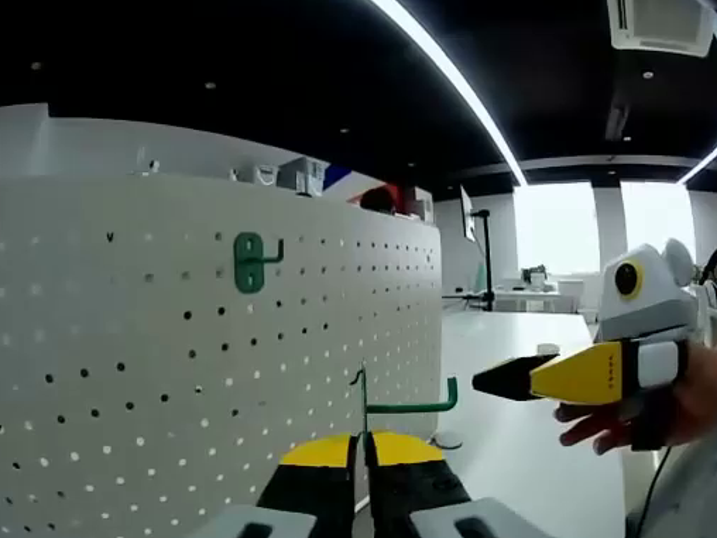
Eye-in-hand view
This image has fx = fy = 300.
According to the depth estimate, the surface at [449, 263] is 5135 mm from the camera.
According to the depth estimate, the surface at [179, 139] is 2239 mm from the camera.
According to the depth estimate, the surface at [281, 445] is 220 mm from the camera.
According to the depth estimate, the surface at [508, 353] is 927 mm from the camera.
